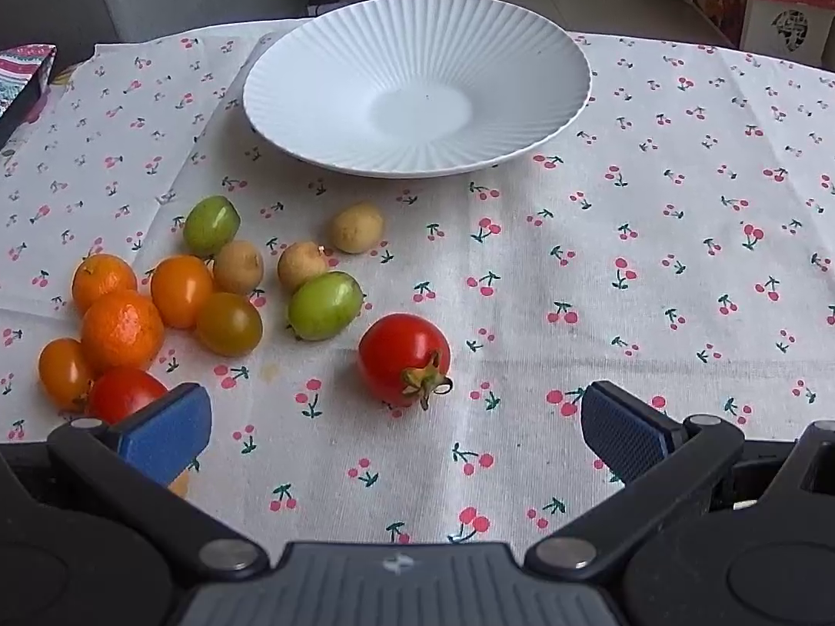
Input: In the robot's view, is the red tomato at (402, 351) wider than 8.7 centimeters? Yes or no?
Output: no
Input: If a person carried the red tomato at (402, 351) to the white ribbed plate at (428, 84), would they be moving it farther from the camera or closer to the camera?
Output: farther
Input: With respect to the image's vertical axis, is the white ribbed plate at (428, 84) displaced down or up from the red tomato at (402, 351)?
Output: up
